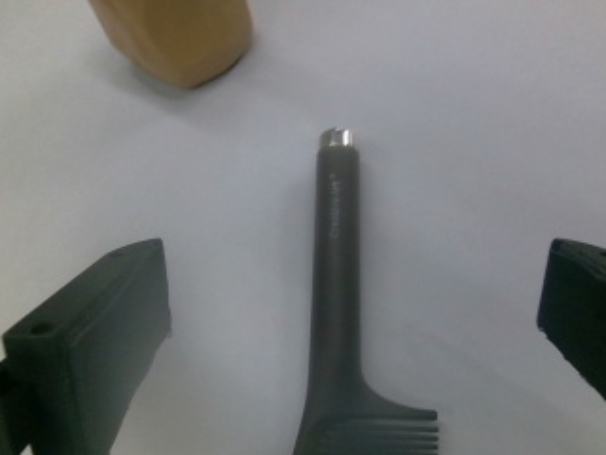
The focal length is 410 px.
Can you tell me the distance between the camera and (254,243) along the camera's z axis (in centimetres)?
18.4

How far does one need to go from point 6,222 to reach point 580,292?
9.65 inches

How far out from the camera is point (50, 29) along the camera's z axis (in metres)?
0.275

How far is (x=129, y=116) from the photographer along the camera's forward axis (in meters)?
0.230

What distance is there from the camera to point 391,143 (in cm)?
19.5

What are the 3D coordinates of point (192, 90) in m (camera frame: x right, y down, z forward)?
(-0.061, -0.077, 0.231)

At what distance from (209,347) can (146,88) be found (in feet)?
0.508

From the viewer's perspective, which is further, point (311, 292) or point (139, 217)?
point (139, 217)

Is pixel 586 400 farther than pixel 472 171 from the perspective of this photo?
No

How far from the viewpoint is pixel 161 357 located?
6.64 inches

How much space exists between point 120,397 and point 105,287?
0.019 meters

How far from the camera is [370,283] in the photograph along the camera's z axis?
168 millimetres

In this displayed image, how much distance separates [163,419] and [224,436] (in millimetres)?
25

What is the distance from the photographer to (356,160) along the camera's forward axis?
0.572 ft

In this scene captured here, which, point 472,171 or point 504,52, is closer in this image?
point 472,171

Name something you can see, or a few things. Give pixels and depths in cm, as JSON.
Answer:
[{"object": "comb", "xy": [338, 311], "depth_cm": 15.1}, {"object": "tan cup", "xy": [175, 33], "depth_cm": 20.0}]

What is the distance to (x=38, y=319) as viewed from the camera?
0.062 meters

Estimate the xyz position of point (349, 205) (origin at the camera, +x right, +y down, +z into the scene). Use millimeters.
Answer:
(19, -9, 165)
